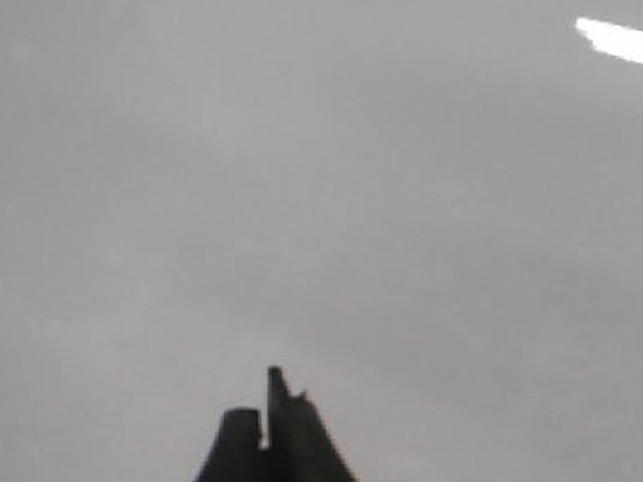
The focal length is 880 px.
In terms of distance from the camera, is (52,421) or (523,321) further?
(52,421)

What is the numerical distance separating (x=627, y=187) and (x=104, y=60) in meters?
0.219

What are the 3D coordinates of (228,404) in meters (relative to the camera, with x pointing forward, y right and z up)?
(0.389, -0.041, -0.072)

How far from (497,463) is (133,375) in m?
0.164

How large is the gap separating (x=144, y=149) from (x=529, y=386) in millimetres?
186

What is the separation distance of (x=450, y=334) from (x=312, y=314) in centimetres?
5.7

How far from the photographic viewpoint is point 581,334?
1.095ft

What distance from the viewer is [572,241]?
1.080ft

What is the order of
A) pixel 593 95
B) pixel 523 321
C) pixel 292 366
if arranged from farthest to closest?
pixel 292 366
pixel 523 321
pixel 593 95

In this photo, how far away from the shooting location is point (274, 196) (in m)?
0.364

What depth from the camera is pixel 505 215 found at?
1.100ft

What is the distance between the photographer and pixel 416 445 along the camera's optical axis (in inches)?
14.26

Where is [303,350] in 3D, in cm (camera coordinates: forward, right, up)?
(37.2, -0.8, -4.6)

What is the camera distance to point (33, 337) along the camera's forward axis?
1.368ft

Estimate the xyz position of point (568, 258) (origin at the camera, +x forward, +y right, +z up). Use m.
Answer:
(0.331, 0.090, -0.006)

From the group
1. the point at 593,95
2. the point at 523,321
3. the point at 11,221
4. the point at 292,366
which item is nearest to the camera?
the point at 593,95

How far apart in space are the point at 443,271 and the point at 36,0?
0.214 meters

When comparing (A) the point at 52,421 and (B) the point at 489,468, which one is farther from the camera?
(A) the point at 52,421

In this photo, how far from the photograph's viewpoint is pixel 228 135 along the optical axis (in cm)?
36.7

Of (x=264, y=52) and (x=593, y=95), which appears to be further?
(x=264, y=52)

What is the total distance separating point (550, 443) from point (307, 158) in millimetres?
144

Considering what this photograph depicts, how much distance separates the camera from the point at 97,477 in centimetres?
41.8

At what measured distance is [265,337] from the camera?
0.376 meters
